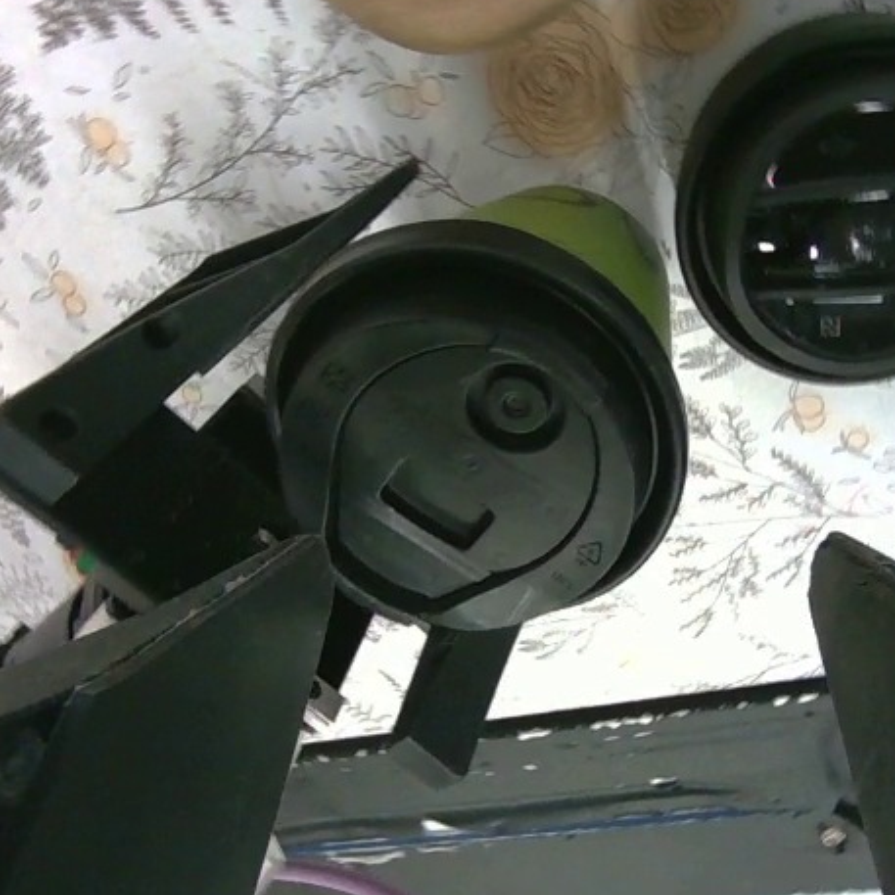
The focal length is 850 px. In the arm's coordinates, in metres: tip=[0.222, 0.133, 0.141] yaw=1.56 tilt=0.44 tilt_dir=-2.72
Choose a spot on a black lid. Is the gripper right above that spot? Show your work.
Black lid: at (866, 175)
Going straight down, the gripper lands at: (594, 479)
Error right in the image ≈ 0.051 m
Error up in the image ≈ 0.052 m
Image right, in the arm's axes = (cos(yaw), sin(yaw)) = (cos(1.56), sin(1.56)) = (0.011, 1.000)
Image up, in the arm's axes = (-sin(yaw), cos(yaw)) = (-1.000, 0.011)
Move = error right × image right + error up × image up = 0.051 × (0.011, 1.000) + 0.052 × (-1.000, 0.011) = (-0.051, 0.052) m
New position = tip + move = (0.222, 0.133) + (-0.051, 0.052) = (0.171, 0.185) m
Length of the move = √((-0.051)² + 0.052²) = 0.073 m
Lined up (within 0.02 m)? 0.073 ≥ 0.02, so no
